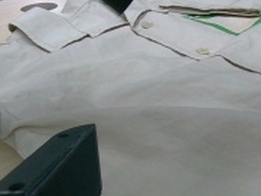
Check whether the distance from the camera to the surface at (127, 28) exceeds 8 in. Yep
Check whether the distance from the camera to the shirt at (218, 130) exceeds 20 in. Nope
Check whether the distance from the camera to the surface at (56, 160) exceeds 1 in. Yep
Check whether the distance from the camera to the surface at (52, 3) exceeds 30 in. Nope
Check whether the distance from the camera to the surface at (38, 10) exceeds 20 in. Nope
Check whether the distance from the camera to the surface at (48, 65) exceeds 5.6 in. Yep
